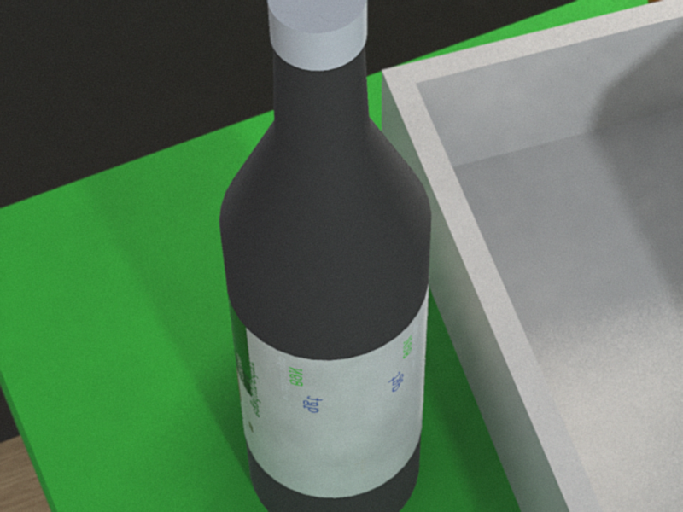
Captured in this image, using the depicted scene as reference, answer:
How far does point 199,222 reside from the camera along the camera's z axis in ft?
2.796

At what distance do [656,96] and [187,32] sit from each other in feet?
1.774

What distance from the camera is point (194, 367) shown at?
806 mm

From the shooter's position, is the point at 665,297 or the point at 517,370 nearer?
the point at 517,370

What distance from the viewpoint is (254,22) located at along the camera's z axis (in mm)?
1352

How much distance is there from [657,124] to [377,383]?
290 millimetres

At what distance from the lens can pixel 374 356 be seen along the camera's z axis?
637 mm

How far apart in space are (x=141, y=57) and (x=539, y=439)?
0.708 m

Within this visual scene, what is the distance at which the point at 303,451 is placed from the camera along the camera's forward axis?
693 millimetres

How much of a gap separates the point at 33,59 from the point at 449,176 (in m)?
0.585

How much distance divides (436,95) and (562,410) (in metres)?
0.158

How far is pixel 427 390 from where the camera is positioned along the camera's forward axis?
0.797 meters

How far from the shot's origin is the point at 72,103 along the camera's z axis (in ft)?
4.376

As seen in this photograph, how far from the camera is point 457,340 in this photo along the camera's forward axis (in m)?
0.800

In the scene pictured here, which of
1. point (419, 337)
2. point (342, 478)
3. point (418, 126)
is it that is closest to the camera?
point (419, 337)

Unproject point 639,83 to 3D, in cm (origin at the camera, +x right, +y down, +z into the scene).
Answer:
(14.6, -8.5, 85.6)

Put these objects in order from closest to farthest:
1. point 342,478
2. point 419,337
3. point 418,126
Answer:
point 419,337 < point 342,478 < point 418,126

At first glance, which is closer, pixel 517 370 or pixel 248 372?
pixel 248 372

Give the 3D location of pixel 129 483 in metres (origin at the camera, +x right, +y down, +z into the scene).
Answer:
(-0.094, 0.101, 0.772)

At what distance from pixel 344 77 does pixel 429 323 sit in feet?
0.958

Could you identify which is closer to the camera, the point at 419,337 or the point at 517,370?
the point at 419,337

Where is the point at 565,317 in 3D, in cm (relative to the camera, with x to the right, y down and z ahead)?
(10.5, 2.8, 81.5)

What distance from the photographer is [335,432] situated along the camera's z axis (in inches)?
26.63
